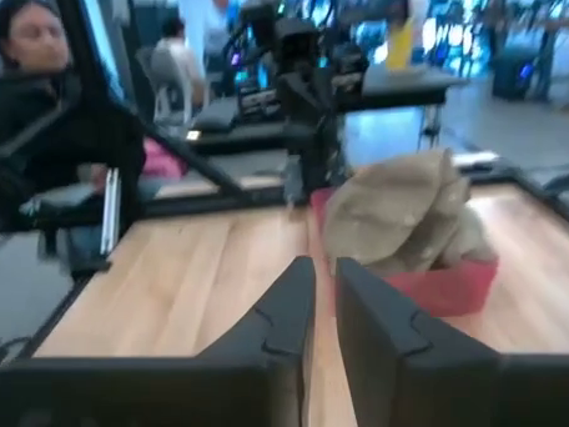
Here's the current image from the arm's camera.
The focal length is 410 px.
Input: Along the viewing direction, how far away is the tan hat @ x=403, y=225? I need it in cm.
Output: Around 45.5cm.
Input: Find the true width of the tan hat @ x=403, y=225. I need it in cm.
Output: Around 16.6cm.
